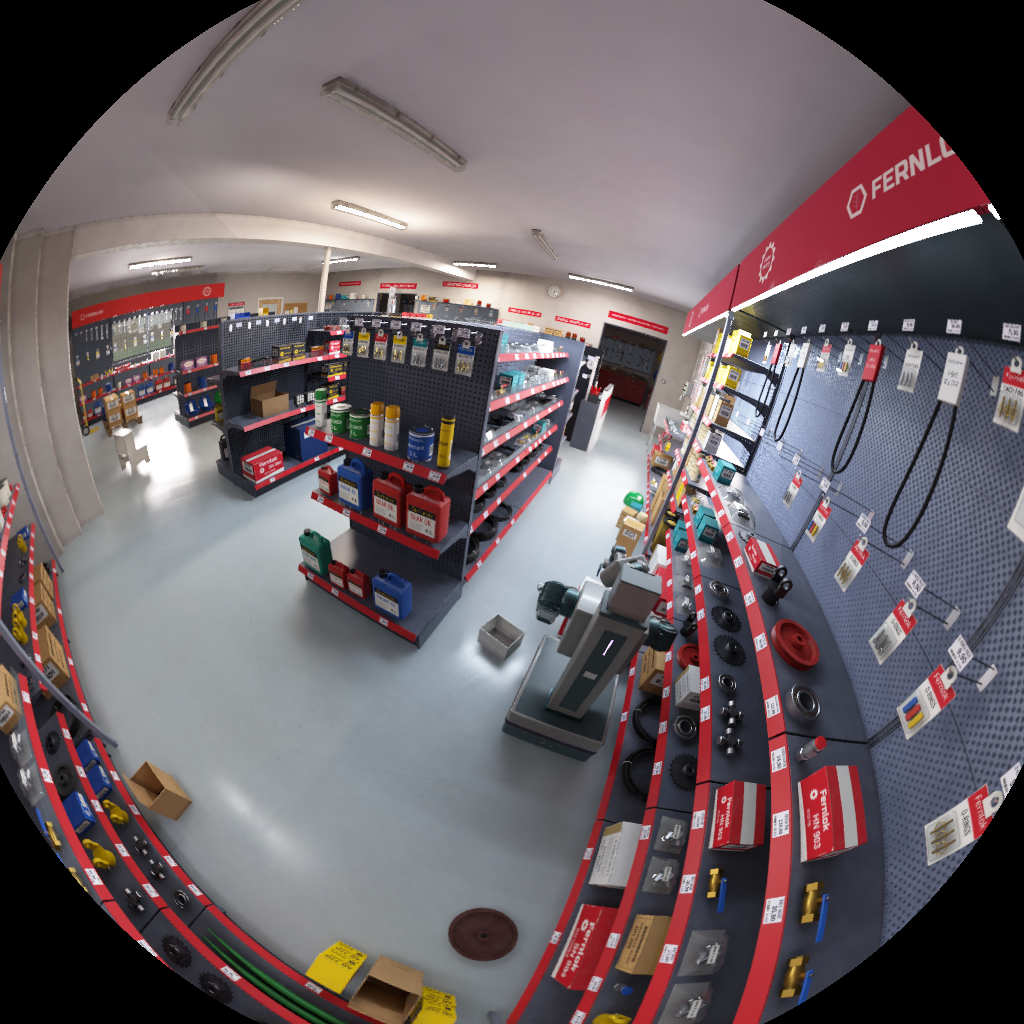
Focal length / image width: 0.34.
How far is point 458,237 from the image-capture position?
379.6cm

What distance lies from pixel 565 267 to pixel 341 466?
17.664 feet

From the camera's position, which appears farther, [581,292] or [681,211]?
[581,292]

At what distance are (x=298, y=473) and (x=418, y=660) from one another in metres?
2.39

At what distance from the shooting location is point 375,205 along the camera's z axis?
239.7 cm

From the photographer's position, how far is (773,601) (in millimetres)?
826

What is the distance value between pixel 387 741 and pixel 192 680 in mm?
1151

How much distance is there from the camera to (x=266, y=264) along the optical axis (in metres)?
5.15

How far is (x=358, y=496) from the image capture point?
65.43 inches

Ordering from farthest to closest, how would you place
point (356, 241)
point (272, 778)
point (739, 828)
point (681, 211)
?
point (356, 241)
point (681, 211)
point (272, 778)
point (739, 828)

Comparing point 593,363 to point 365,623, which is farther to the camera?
point 593,363

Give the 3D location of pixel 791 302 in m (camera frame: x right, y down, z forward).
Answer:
(1.294, -0.970, 1.004)

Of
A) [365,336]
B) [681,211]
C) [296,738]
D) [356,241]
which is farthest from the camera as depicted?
[356,241]

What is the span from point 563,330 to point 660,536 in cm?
583.5

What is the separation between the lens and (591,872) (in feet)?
2.44

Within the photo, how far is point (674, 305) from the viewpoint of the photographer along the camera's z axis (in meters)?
5.34

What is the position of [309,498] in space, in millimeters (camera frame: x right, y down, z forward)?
(-1822, -121, 2727)

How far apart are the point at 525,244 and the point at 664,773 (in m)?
5.47

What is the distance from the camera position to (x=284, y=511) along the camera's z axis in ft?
8.18

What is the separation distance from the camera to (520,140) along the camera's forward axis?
1.15 metres

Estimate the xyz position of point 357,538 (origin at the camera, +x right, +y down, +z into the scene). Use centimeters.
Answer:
(-105.1, 18.0, 217.5)

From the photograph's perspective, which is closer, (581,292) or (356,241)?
(356,241)

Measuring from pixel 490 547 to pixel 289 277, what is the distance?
34.350 ft
